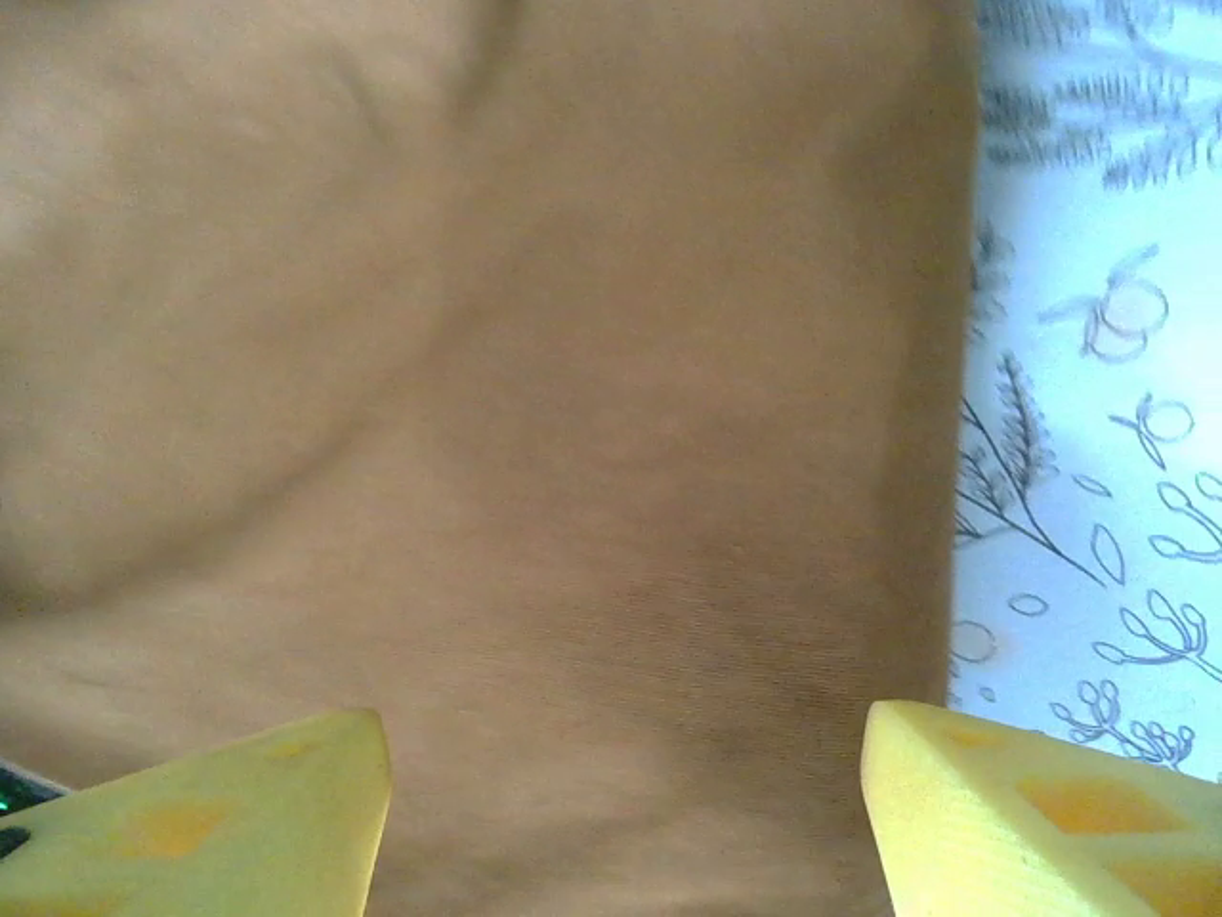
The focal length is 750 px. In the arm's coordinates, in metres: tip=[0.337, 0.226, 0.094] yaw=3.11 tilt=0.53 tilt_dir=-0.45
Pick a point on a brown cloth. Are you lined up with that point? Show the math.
Brown cloth: pixel (482, 358)
Where the gripper would land: (749, 599)
Error right in the image ≈ -0.055 m
Error up in the image ≈ 0.042 m
Image right, in the arm's axes = (cos(yaw), sin(yaw)) = (cos(3.11), sin(3.11)) = (-1.000, 0.032)
Image up, in the arm's axes = (-sin(yaw), cos(yaw)) = (-0.032, -1.000)
Move = error right · image right + error up · image up = -0.055 · (-1.000, 0.032) + 0.042 · (-0.032, -1.000) = (0.054, -0.044) m
Goal = tip + move = (0.337, 0.226) + (0.054, -0.044) = (0.391, 0.182) m
Distance to move = √(0.054² + (-0.044)²) = 0.070 m
Lined up (within 0.02 m)? 0.070 ≥ 0.02, so no
